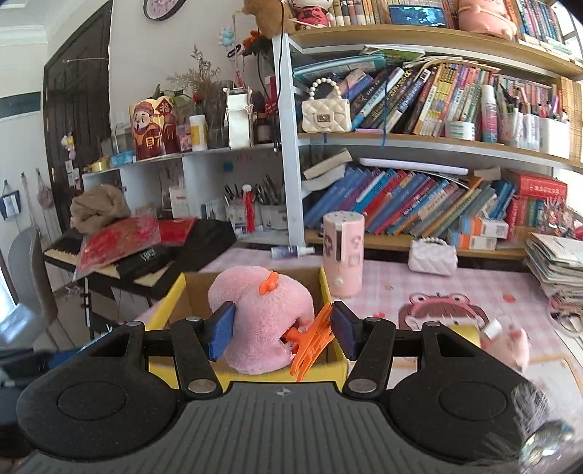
Query: Pixel column 369, row 376 — depth?
(A) 4.2 centimeters (B) 6.0 centimeters
Result: (B)
Query: If you measured from the camera, would pixel column 54, row 193 or pixel column 490, row 216 be closer?
(A) pixel column 490, row 216 (B) pixel column 54, row 193
Result: (A)
Query: Who is nearer to the camera, pixel column 475, row 400 or pixel column 75, row 333?
(A) pixel column 75, row 333 (B) pixel column 475, row 400
Result: (B)
Query: Give me the range from the camera to pixel column 253, row 183.
(A) 36.2 centimeters (B) 105.8 centimeters (C) 61.9 centimeters (D) 180.9 centimeters
Result: (B)
Query: I want to know how far pixel column 376, row 334 is from the camera.
(A) 15.5 centimeters (B) 4.5 centimeters (C) 8.4 centimeters
Result: (C)
